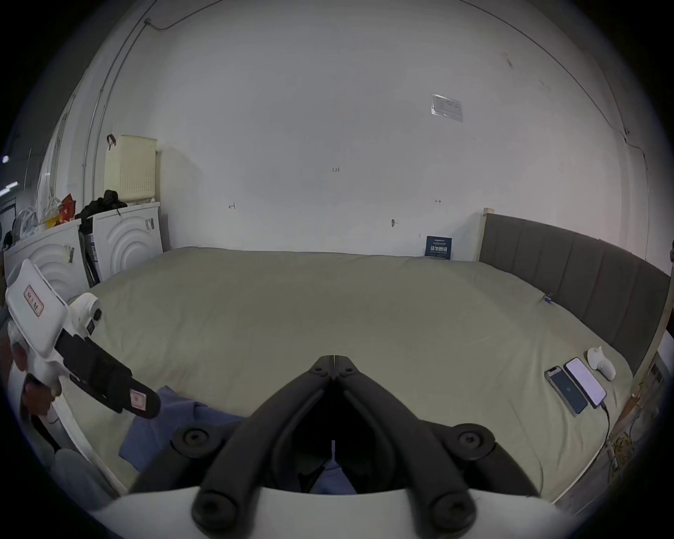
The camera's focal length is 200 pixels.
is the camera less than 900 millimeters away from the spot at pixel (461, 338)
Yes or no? Yes
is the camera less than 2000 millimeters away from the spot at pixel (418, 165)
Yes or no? Yes
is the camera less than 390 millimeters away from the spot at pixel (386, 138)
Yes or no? No
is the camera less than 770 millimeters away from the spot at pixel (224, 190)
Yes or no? No
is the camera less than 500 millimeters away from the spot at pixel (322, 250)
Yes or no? No
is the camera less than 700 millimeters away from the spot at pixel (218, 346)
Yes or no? Yes
